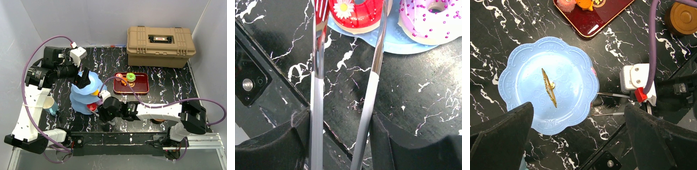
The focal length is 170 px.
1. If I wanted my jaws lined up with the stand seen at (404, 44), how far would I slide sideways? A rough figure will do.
right 0.07 m
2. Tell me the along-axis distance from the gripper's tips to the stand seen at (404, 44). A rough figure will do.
0.09 m
